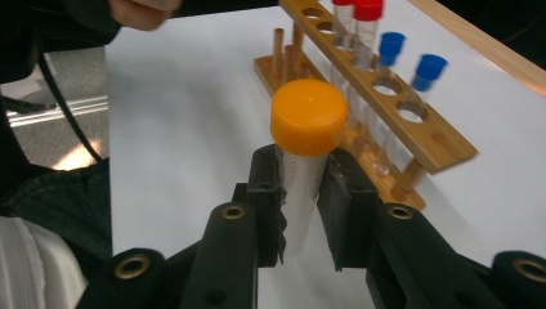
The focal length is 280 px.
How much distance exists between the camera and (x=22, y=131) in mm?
1116

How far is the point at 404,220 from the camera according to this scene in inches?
2.63

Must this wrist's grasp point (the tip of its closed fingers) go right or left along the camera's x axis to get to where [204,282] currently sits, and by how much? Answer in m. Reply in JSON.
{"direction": "left", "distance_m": 0.021}

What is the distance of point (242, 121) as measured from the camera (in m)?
0.303

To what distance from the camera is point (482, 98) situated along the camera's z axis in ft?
1.124

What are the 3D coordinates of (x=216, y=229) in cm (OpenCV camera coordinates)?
(-1.3, 1.7, 6.4)

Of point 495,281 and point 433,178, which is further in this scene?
point 433,178

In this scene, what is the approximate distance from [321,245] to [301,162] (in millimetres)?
168

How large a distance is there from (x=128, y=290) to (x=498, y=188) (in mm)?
320

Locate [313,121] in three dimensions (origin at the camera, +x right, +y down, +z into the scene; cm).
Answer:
(0.9, -0.7, 5.9)

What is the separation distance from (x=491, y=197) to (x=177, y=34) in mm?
430

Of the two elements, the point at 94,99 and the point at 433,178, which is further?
the point at 94,99

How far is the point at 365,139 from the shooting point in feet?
0.867

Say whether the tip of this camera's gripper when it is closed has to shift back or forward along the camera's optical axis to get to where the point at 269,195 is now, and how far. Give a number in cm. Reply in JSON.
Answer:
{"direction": "back", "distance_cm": 3.7}

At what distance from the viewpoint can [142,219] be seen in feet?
0.757

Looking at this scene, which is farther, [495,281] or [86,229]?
[86,229]

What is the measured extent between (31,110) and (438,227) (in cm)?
149.8

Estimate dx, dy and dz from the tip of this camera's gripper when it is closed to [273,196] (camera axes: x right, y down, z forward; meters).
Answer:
(-0.009, 0.005, -0.037)

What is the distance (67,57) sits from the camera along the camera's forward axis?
4.673ft

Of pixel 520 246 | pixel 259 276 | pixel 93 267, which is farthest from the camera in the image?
pixel 93 267

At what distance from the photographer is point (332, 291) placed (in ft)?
0.663

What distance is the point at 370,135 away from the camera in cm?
26.2

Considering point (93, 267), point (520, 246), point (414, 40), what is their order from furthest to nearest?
point (414, 40) > point (93, 267) > point (520, 246)

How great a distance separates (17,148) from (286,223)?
403mm

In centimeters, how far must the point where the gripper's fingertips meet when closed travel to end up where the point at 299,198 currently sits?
2.6

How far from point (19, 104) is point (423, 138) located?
1507 millimetres

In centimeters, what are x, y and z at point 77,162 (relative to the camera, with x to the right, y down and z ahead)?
(-72.7, 3.3, 103.8)
